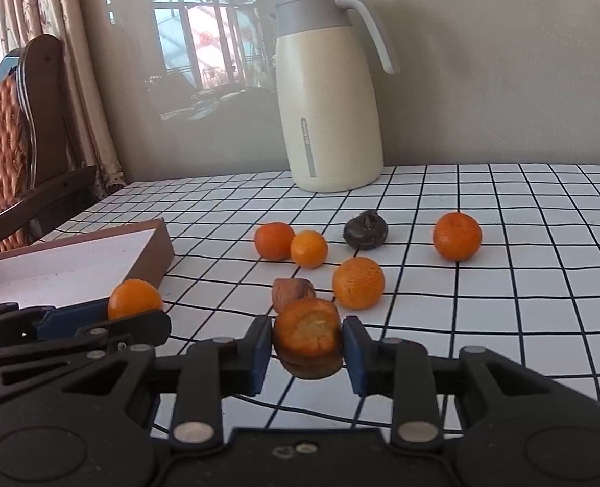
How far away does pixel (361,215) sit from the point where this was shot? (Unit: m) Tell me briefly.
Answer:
The range from the camera to pixel (361,215) is 0.360 meters.
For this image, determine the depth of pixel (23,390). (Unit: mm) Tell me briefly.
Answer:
Along the camera's viewing axis, pixel (23,390) is 87 millimeters out.
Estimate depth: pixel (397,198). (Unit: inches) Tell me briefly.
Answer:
The estimated depth of pixel (397,198) from the camera is 18.0 inches.
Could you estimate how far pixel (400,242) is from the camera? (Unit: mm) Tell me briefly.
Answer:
The camera sees pixel (400,242) at a depth of 361 millimeters.
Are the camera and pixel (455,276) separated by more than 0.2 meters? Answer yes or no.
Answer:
yes
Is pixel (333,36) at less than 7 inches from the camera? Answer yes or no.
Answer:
no
